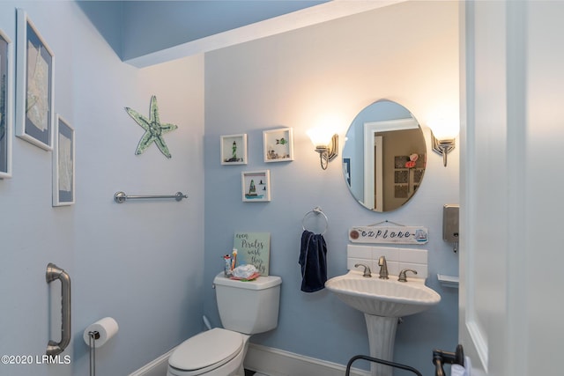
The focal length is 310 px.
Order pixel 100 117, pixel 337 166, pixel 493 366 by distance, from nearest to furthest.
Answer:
pixel 493 366
pixel 100 117
pixel 337 166

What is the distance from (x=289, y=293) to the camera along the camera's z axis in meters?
2.21

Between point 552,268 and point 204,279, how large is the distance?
8.27 feet

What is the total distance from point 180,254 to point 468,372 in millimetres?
2052

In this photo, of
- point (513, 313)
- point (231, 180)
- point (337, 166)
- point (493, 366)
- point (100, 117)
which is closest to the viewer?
point (513, 313)

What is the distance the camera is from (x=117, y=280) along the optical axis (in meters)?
1.83

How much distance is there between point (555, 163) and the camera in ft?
0.96

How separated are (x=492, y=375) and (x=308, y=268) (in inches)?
61.4

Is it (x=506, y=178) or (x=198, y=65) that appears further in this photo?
(x=198, y=65)

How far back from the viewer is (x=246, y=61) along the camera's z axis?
2.39m

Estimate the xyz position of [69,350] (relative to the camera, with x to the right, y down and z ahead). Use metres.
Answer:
(-1.00, 0.76, 1.45)

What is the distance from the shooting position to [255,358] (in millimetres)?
2312

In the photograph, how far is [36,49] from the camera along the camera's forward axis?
972mm

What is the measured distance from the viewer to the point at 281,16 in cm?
140

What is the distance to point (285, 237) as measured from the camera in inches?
88.2

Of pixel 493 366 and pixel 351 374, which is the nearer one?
pixel 493 366

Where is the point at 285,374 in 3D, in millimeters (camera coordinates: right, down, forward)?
(22, 1332, 2203)

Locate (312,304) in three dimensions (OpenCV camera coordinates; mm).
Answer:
(210, 805, 2137)

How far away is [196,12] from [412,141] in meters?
1.41

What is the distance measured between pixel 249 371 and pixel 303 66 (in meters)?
2.27

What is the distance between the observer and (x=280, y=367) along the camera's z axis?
222cm

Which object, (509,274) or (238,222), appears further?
(238,222)

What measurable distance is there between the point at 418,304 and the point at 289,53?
1808mm
